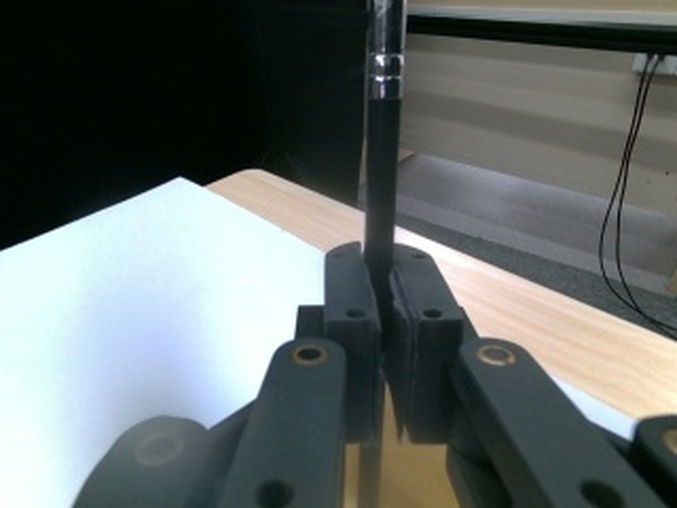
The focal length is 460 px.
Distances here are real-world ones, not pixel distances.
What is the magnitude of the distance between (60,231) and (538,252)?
55.91 inches

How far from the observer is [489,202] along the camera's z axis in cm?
171.3

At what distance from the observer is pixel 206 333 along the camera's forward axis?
32.3 cm

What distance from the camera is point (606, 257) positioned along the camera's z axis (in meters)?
1.397

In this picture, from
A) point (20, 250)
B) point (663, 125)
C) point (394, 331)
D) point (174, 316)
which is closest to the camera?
point (394, 331)

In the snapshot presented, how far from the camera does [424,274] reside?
93 mm

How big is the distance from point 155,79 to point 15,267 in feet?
1.770

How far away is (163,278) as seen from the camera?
1.245ft

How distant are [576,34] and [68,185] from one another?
0.905 metres

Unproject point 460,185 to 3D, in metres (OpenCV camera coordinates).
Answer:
(0.490, -0.277, 1.854)

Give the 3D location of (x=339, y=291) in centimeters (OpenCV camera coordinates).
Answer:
(0.0, 0.7, 8.7)

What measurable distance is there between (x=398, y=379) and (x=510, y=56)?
135.8cm

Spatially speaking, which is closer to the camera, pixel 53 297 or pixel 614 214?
pixel 53 297

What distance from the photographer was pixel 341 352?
0.070 meters

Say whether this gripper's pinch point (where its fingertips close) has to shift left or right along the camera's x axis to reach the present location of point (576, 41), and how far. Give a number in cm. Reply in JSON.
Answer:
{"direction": "right", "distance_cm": 40.1}

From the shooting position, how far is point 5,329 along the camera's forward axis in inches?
13.41

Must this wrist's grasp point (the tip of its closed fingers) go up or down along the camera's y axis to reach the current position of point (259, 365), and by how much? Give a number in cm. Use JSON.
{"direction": "down", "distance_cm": 6.5}

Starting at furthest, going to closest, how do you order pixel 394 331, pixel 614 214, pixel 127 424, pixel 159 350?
pixel 614 214 → pixel 159 350 → pixel 127 424 → pixel 394 331

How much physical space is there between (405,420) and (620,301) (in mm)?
1476

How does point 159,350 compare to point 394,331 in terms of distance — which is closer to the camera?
point 394,331

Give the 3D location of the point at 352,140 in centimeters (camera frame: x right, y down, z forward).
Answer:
(3.9, -32.0, 130.1)

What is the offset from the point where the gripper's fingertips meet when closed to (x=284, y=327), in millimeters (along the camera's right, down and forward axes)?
(-45, 45, 210)

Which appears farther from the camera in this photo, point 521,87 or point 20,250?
point 521,87

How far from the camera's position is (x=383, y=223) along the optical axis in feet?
0.308

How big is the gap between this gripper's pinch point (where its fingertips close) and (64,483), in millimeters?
227

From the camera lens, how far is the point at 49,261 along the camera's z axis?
414 millimetres

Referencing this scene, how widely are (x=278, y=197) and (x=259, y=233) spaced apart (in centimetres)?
11.3
